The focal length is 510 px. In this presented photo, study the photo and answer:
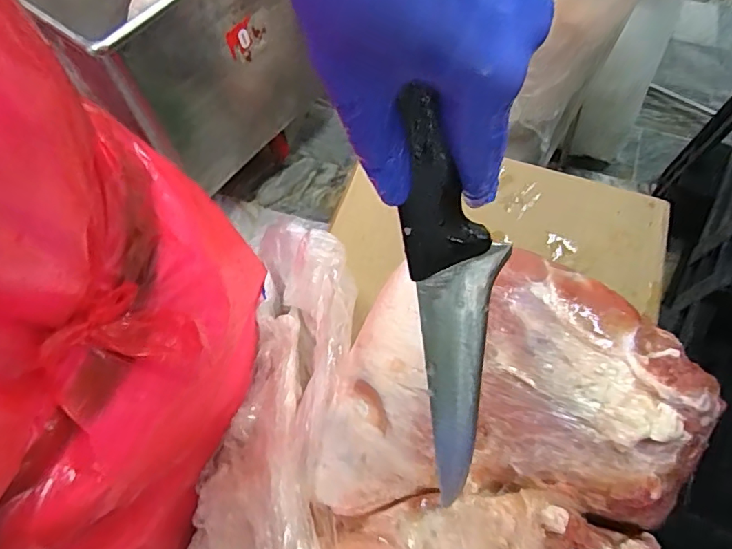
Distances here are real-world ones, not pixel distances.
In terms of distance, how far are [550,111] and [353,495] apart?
2.615 ft

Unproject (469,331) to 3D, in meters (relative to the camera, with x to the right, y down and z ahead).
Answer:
(0.053, 0.030, 0.263)

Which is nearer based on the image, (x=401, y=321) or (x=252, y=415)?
(x=401, y=321)

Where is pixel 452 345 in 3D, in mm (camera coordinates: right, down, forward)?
(45, 37, 268)

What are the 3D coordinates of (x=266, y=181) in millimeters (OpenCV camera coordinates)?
(-298, -280, 1508)

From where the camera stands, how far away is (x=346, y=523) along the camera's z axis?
1.164ft

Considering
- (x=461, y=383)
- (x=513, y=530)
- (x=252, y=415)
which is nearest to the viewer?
(x=461, y=383)

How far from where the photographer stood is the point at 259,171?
146.7 cm

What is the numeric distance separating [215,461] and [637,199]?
56.1 cm

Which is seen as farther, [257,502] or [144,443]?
[257,502]

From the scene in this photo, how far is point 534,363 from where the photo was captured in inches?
14.23

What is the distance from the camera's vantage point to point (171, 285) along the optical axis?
328mm

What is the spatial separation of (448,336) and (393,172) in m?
0.103

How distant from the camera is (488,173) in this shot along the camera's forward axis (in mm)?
205

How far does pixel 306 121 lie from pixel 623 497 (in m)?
1.462

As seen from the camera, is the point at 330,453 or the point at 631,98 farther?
the point at 631,98

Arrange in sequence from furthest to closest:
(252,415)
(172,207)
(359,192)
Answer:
(359,192) → (252,415) → (172,207)

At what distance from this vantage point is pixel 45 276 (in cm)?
19.2

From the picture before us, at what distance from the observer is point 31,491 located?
28.0 centimetres

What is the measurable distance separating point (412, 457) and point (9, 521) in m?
0.246

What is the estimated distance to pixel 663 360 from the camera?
1.196ft

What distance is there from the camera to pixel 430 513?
1.120 feet

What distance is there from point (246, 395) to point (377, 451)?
0.180m
